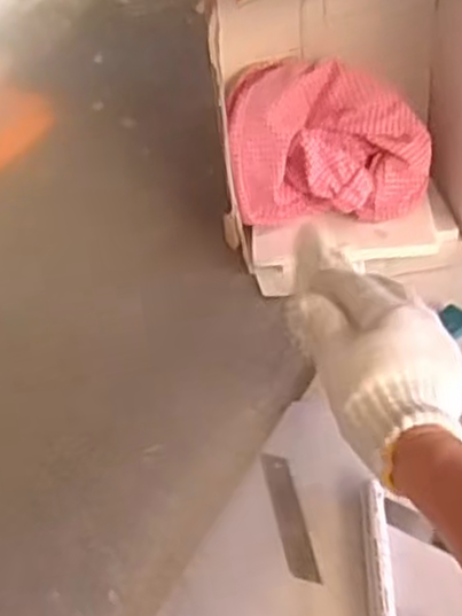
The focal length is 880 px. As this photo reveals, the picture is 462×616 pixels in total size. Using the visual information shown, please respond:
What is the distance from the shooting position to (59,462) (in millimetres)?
607

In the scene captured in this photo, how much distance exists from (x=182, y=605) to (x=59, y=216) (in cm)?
39.1

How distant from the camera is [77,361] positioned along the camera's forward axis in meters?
0.66

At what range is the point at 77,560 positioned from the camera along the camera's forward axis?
0.55m

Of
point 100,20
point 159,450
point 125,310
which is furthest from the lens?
point 100,20

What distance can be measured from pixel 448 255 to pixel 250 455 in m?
0.25

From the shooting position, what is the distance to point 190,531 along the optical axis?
1.820ft

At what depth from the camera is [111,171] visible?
830mm

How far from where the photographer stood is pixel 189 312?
2.223ft

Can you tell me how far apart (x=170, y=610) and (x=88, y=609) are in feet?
0.17

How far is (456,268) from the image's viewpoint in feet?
2.33

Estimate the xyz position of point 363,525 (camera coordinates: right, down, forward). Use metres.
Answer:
(0.083, 0.137, 0.543)

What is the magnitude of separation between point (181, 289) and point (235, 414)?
126 mm

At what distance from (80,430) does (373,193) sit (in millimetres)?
296

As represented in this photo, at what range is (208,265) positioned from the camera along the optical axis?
0.70 meters

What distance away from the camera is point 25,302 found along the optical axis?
0.71m

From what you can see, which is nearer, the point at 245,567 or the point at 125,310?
the point at 245,567

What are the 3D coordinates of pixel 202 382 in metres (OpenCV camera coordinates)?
(-0.021, 0.054, 0.637)

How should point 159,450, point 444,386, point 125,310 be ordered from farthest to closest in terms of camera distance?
point 125,310 > point 159,450 > point 444,386

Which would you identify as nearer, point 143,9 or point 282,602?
point 282,602

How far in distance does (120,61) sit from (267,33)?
28.7cm

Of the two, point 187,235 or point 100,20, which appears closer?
point 187,235

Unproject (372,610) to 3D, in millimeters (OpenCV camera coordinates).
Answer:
(82, 176, 499)
